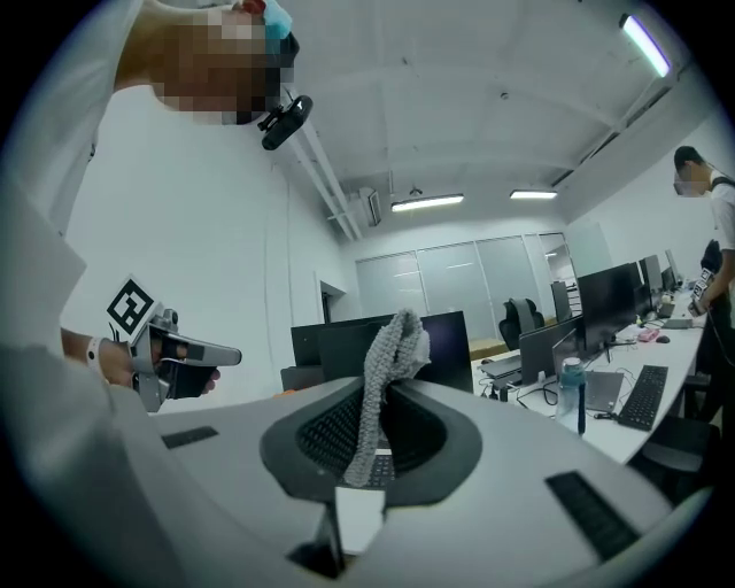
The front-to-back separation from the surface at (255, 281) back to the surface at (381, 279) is 2.15 m.
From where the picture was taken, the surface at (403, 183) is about 2.98 m away.
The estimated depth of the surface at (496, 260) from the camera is 2.93 m.
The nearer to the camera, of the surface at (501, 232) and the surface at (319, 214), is the surface at (319, 214).
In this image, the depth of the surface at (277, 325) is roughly 1.22 m.
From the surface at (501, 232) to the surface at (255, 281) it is 4.11 m.
